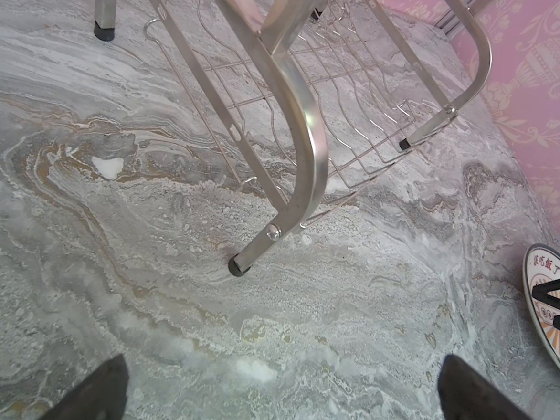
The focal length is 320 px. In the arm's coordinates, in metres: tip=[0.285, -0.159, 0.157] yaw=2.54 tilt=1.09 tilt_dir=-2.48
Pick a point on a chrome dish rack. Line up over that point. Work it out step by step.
Chrome dish rack: pixel (246, 21)
Where the gripper would land: (169, 384)
Error right in the picture ≈ -0.022 m (as if seen from straight overhead; perspective puts the point's pixel right of the landing spot)
Error up in the picture ≈ 0.136 m
Picture right, in the arm's axes = (cos(yaw), sin(yaw)) = (cos(2.54), sin(2.54)) = (-0.824, 0.566)
Picture up, in the arm's axes = (-sin(yaw), cos(yaw)) = (-0.566, -0.824)
Move = error right × picture right + error up × picture up = -0.022 × (-0.824, 0.566) + 0.136 × (-0.566, -0.824) = (-0.059, -0.125) m
Goal = tip + move = (0.285, -0.159) + (-0.059, -0.125) = (0.226, -0.284) m
Length of the move = √((-0.059)² + (-0.125)²) = 0.138 m
Lined up already (within 0.02 m)? 0.138 ≥ 0.02, so no
